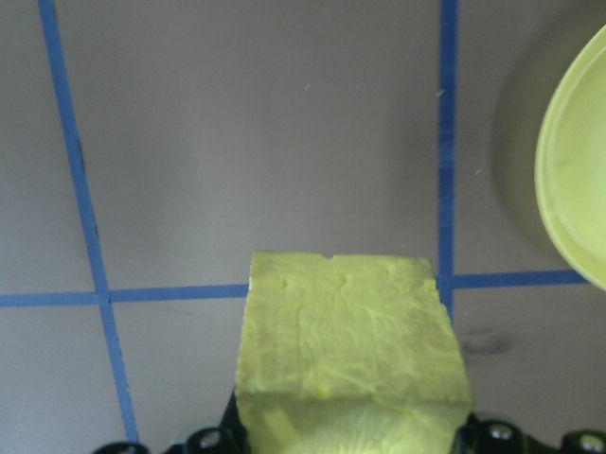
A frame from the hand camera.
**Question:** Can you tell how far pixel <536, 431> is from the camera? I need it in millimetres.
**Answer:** 316 millimeters, roughly.

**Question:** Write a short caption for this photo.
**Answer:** Robot wrist view of a grey surface with blue lines

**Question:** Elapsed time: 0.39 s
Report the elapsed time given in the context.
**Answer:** 0.39 s

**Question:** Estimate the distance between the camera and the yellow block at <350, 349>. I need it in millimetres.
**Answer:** About 120 millimeters from the camera.

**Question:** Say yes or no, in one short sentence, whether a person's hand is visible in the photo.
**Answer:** No, there is no person's hand in view.

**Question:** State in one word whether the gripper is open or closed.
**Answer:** Closed

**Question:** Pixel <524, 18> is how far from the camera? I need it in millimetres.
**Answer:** I'd estimate 245 millimeters.

